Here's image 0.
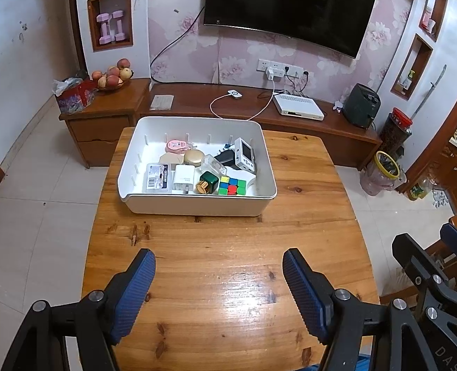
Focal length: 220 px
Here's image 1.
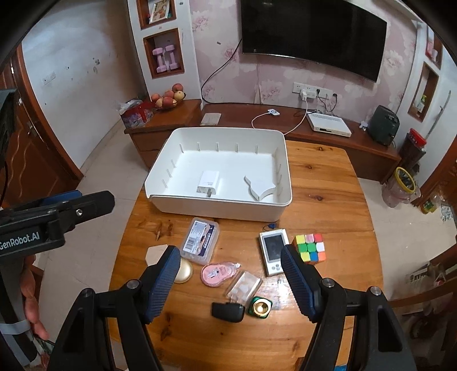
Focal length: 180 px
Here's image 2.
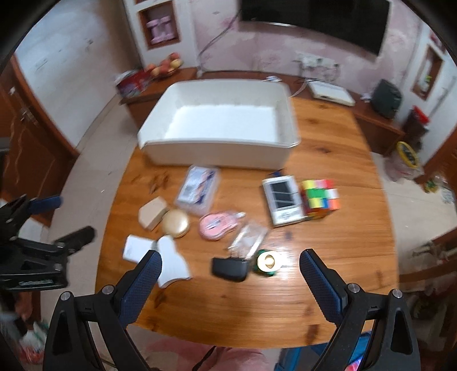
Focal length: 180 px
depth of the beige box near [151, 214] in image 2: 29.5 cm.
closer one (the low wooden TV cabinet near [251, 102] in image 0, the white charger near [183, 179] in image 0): The white charger.
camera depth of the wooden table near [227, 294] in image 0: 35.5 cm.
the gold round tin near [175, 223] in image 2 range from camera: 29.3 cm.
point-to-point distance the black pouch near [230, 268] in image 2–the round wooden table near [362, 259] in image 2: 25.5 cm.
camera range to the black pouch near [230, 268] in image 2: 25.1 cm.
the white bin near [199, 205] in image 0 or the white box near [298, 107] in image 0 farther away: The white box.
